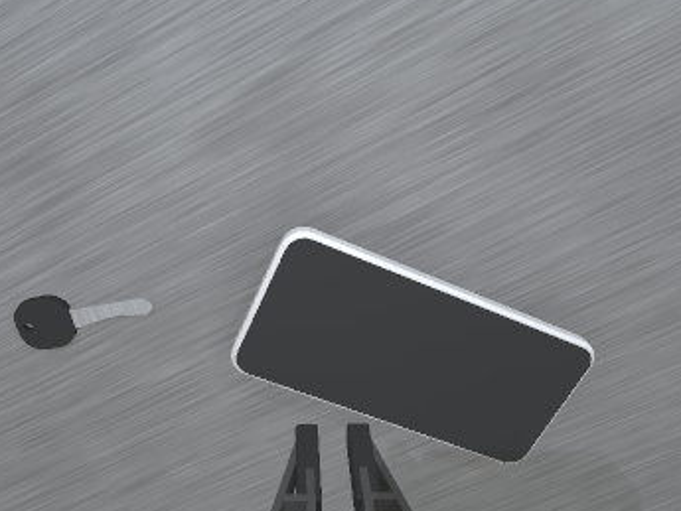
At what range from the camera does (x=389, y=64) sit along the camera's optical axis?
19.6 centimetres

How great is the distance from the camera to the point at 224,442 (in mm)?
256

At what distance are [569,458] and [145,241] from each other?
0.709 ft

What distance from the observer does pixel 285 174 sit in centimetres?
20.8

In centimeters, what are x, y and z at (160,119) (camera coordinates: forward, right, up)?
(19.6, -6.4, 4.8)

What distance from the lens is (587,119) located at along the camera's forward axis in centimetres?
21.1

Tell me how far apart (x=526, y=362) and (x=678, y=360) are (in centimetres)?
7.2

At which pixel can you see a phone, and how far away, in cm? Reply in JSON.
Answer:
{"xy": [407, 348], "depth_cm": 23.4}

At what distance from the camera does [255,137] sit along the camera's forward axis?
0.202 metres

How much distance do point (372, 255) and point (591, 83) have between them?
0.100 m

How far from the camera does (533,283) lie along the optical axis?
23.7 cm

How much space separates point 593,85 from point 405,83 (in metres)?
0.068

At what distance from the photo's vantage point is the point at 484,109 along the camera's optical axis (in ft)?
0.674

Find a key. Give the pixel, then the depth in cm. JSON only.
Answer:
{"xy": [66, 318], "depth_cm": 22.1}

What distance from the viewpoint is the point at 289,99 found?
19.7cm

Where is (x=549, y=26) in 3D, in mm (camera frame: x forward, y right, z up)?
(196, 72, 79)
